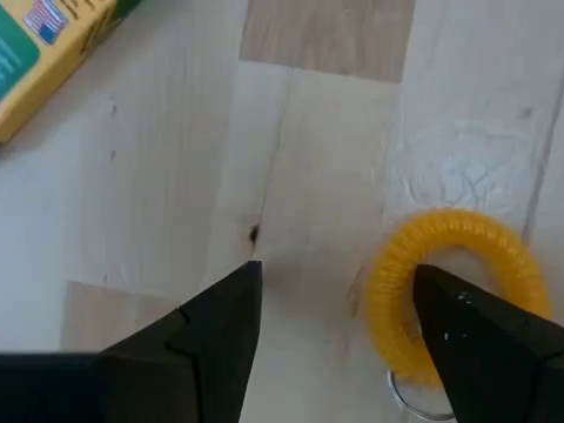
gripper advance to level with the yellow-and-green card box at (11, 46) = 11 millimetres.
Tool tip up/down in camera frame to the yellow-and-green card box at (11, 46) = Up.
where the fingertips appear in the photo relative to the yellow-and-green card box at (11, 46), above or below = Below.
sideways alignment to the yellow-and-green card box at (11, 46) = Left: 87 millimetres.
